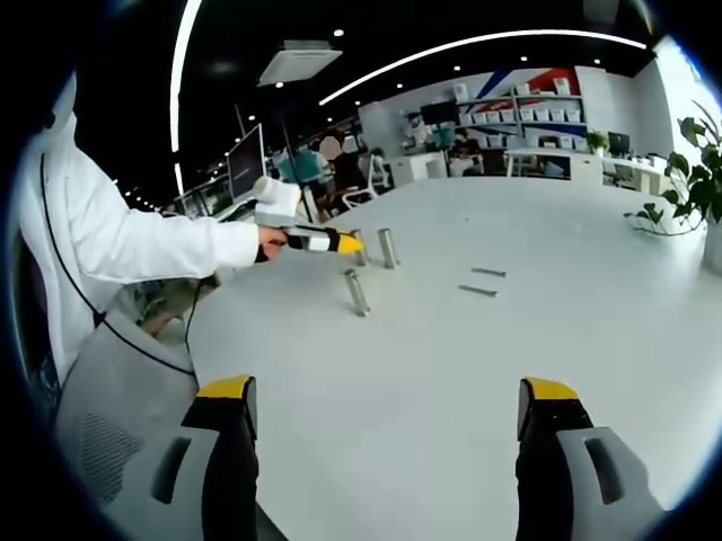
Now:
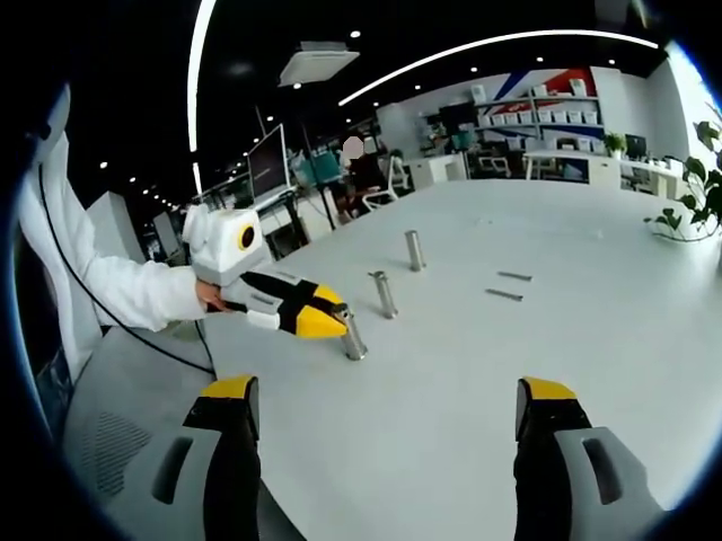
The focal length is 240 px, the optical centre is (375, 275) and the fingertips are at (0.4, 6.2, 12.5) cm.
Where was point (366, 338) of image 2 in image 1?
[339, 337]
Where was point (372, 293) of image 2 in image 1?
[344, 291]
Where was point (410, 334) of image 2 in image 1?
[383, 332]
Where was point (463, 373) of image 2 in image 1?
[436, 371]
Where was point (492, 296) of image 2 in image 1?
[466, 293]
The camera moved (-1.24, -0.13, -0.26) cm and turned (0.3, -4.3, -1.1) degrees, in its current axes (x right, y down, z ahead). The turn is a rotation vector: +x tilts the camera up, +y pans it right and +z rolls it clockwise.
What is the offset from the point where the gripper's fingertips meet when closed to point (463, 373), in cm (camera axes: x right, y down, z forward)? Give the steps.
Same point in image 1: (436, 371)
Lens distortion: too large to triangulate
Depth ~ 19.8 cm
Right of the camera ~ 8.1 cm
Down from the camera ~ 9.1 cm
From the fingertips = (right, down, depth) - fingertips = (8.1, 9.1, 19.8) - (0.4, 6.2, 12.5) = (7.7, 2.9, 7.3) cm
Would closing now pinch that exact spot? no
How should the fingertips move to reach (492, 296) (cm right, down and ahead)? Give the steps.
Same point in image 1: (466, 293)
Lens distortion: small
Without the rotation = (466, 293) rotated by (-0.3, 4.3, 1.1) degrees = (487, 297)
Disparity in x = 487 - 492 = -5 px, too small to triangulate
Depth ~ 28.0 cm
Right of the camera ~ 14.9 cm
Down from the camera ~ 2.7 cm
From the fingertips = (right, down, depth) - fingertips = (14.9, 2.7, 28.0) - (0.4, 6.2, 12.5) = (14.5, -3.5, 15.5) cm
Would closing now pinch that exact spot? no
